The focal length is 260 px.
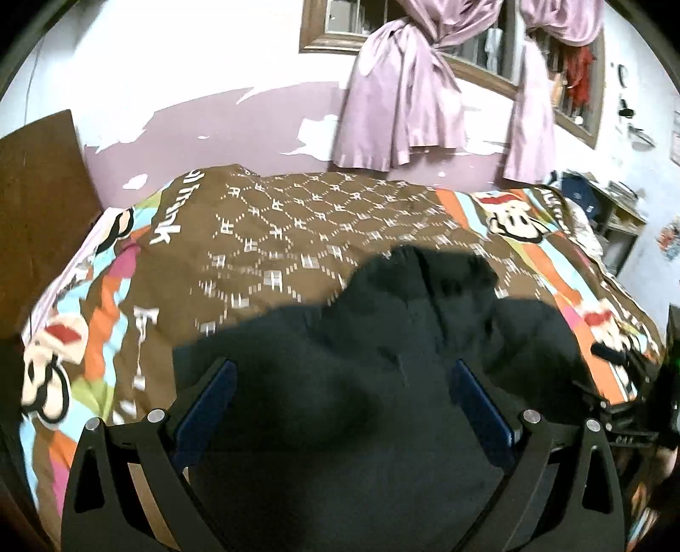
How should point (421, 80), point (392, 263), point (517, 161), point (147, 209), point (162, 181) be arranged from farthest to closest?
point (517, 161)
point (162, 181)
point (421, 80)
point (147, 209)
point (392, 263)

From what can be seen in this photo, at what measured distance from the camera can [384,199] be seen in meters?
0.683

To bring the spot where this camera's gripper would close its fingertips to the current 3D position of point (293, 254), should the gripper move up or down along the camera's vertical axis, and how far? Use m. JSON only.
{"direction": "up", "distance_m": 0.086}

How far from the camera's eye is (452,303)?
12.31 inches

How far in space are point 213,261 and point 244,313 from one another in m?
0.182

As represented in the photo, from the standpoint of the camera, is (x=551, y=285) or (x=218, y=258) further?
(x=551, y=285)

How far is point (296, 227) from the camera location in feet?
1.769

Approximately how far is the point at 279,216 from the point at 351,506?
1.740 ft

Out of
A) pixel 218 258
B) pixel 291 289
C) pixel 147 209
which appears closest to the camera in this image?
pixel 291 289

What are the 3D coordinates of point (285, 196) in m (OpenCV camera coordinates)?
(-0.140, -0.223, 0.616)

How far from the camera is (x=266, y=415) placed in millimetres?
197

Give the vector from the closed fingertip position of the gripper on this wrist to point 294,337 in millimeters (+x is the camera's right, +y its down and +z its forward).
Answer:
(-45, 16, 119)

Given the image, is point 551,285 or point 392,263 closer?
point 392,263

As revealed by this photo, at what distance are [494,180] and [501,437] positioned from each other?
1.217 meters

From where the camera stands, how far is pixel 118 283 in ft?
1.285

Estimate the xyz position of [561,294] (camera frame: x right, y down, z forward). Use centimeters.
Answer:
(59.1, 2.5, 51.5)

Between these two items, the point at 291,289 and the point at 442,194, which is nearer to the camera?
the point at 291,289

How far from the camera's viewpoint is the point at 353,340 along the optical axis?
0.880ft

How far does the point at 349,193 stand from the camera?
27.15 inches

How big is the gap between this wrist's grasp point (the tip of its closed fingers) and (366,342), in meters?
0.146

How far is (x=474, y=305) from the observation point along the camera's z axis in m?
0.313

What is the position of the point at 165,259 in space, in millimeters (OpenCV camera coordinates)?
(-340, -51, 420)

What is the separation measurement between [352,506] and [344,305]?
0.186 meters

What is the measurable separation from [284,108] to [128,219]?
0.576 metres

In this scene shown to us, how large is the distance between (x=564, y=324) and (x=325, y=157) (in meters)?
0.835

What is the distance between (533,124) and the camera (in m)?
0.709

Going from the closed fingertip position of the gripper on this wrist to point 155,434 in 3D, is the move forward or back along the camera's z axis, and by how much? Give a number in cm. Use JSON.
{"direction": "back", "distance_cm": 7.7}
